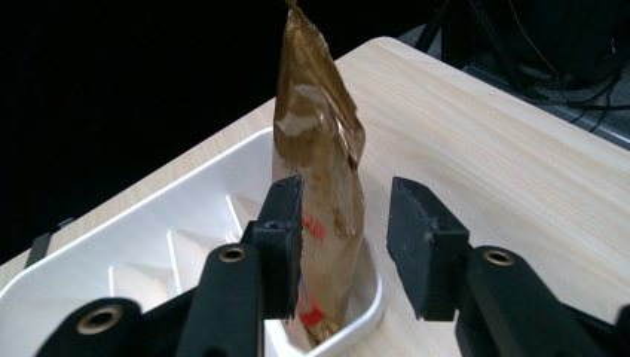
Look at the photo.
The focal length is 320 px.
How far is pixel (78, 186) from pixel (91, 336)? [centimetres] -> 105.3 centimeters.
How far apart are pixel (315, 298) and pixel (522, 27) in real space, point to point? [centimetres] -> 121.5 centimeters.
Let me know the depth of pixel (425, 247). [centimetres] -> 7.5 centimeters.
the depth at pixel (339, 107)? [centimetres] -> 10.7 centimeters.
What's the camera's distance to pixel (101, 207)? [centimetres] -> 39.6 centimeters.
